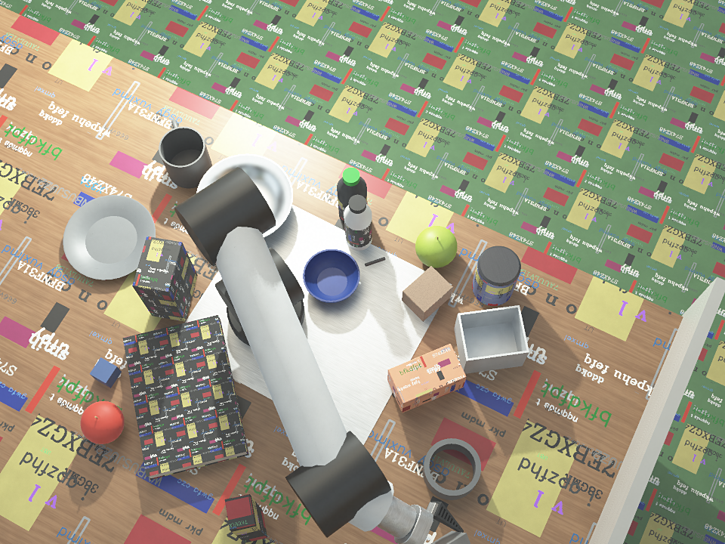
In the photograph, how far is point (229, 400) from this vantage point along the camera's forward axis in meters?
1.638

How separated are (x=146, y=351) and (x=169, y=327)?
5.7 cm

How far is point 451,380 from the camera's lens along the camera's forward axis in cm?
160.7

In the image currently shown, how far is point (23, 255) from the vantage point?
1776 mm

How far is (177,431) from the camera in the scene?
1.620 metres

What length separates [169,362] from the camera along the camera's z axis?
1.664 metres

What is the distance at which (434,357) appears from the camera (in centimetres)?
162.2

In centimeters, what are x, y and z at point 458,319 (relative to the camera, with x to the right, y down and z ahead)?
(16.3, 8.0, 164.1)

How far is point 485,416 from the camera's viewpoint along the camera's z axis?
165.4 centimetres

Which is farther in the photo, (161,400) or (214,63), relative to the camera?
(214,63)

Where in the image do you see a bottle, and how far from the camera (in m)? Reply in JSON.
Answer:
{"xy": [358, 224], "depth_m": 1.665}

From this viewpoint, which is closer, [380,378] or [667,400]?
[667,400]

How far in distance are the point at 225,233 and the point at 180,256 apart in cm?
25.7

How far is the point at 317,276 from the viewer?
1.747 m

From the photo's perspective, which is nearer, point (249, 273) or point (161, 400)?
point (249, 273)

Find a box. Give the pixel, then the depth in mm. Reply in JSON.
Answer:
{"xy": [165, 279], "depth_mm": 1590}

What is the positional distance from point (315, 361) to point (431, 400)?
339 millimetres

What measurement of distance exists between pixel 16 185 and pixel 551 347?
1.044m

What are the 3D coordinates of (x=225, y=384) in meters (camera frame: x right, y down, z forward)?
(-0.235, 0.193, 1.648)
